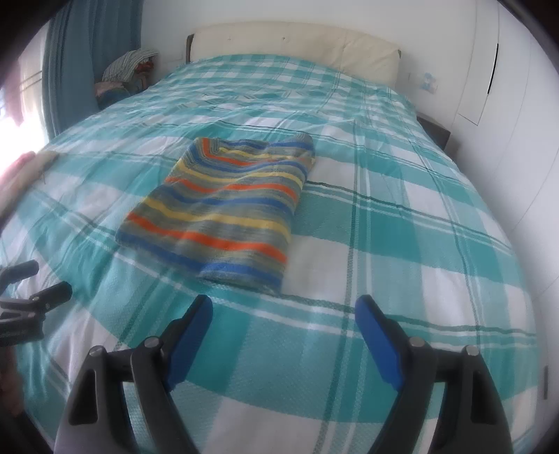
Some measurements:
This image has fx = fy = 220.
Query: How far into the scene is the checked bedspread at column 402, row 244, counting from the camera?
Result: 22.3 centimetres.
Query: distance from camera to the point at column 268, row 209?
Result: 21.0 centimetres.
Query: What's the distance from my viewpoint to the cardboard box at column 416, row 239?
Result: Cardboard box not found.
